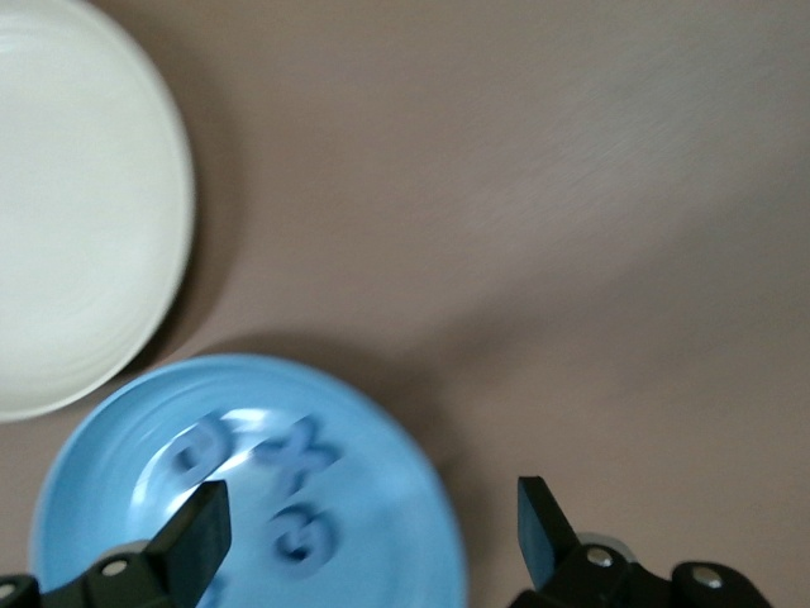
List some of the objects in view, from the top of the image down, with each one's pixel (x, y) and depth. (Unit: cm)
- white plate: [96, 183], 24.1 cm
- blue plate: [333, 503], 23.2 cm

